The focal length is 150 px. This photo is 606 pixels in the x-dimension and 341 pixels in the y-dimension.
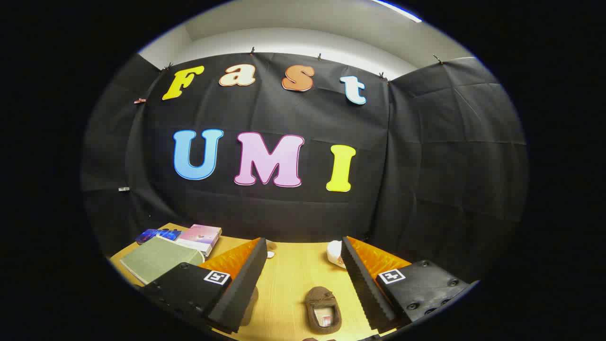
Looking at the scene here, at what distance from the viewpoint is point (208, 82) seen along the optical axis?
66.4cm

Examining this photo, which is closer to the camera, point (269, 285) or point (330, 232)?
point (269, 285)

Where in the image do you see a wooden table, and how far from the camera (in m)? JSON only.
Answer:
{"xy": [293, 274], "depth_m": 0.475}

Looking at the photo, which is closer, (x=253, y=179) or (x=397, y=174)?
(x=253, y=179)

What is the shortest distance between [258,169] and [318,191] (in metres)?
0.364

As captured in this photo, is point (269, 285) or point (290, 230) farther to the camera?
point (290, 230)

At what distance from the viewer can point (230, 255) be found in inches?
3.87

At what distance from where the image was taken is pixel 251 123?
0.769m

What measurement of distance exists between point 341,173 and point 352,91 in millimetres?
689

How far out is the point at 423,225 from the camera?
0.651m

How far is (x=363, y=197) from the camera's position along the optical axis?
967 millimetres

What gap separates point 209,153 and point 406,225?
4.058ft

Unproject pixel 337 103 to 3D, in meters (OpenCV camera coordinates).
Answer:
(0.198, -0.544, 0.891)

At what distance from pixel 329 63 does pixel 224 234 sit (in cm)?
153.2

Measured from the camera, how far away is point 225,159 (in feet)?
2.452

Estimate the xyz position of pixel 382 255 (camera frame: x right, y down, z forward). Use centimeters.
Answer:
(5.8, 6.9, 9.4)

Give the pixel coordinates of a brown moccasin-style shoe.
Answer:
(324, 310)

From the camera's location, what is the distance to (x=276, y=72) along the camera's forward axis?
77.6 cm

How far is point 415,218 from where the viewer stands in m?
0.715
